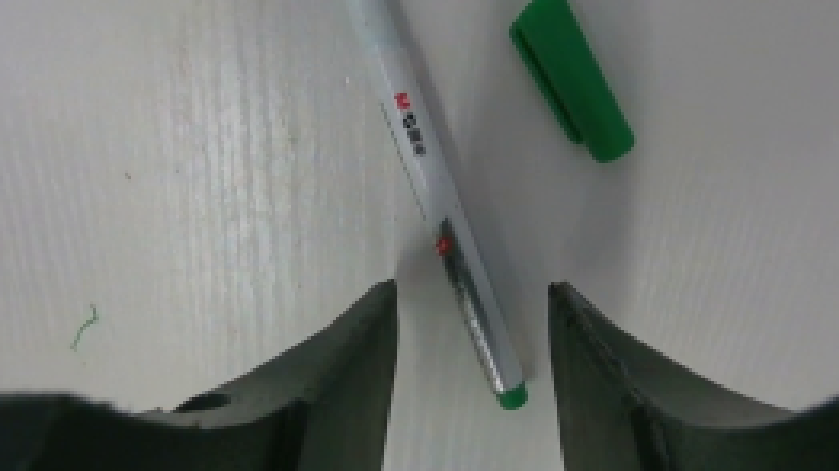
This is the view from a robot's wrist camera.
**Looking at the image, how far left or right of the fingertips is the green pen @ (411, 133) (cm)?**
Left 1.4 centimetres

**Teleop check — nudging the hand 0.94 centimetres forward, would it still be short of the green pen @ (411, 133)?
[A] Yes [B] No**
A

